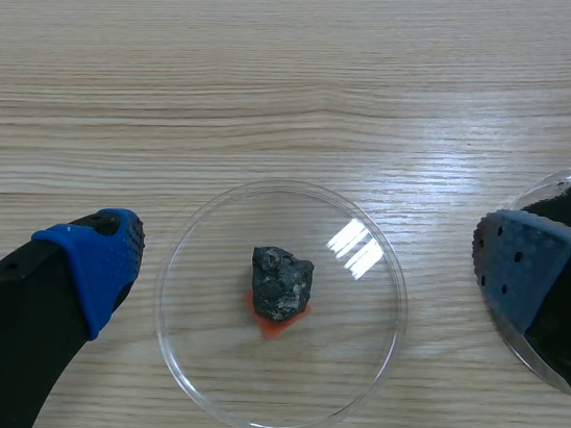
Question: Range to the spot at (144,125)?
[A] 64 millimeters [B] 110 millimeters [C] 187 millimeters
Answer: C

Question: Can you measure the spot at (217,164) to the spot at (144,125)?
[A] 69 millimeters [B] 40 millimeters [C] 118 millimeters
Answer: B

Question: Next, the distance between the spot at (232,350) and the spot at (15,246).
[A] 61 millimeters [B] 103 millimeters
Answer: B

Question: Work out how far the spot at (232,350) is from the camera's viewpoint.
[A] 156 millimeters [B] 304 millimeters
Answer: A

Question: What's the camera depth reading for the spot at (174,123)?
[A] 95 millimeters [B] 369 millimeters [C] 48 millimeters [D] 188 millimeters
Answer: D

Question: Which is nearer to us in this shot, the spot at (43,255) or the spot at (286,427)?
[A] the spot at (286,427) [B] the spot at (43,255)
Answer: B

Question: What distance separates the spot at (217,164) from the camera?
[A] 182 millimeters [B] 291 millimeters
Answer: A

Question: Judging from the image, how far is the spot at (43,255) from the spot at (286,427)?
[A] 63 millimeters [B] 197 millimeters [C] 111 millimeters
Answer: C

